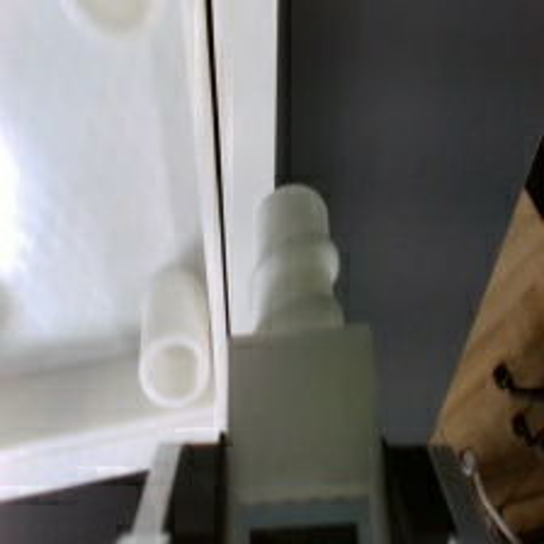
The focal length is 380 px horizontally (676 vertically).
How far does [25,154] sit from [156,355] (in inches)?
2.94

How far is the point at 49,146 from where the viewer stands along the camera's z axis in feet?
0.52

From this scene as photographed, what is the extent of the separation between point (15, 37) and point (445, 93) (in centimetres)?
18.3

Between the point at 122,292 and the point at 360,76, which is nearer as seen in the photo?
the point at 360,76

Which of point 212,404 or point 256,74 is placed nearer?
point 256,74

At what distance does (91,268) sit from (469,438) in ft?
7.40

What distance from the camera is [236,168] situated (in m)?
0.15

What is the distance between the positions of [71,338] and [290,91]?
13.6 centimetres

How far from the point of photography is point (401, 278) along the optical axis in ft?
0.77

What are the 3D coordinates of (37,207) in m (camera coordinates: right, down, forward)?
(-0.105, -0.015, 0.170)

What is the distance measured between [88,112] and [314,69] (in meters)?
0.10

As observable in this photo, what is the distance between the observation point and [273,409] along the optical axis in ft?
0.25

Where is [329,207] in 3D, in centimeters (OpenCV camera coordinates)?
(2.8, -1.8, 20.2)

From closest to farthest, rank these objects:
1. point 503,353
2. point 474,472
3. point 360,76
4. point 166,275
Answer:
point 360,76
point 166,275
point 503,353
point 474,472

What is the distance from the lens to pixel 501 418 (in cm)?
204.6

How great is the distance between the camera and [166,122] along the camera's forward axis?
0.534 ft

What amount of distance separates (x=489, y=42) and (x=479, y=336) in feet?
5.82

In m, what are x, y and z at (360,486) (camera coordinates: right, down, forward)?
(0.016, 0.023, 0.073)

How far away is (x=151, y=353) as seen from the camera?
0.19 metres

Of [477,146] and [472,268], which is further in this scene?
[472,268]

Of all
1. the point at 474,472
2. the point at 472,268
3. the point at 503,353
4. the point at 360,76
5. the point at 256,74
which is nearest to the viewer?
the point at 256,74

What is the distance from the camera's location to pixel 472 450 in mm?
2100

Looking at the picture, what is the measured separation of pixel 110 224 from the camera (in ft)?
0.59
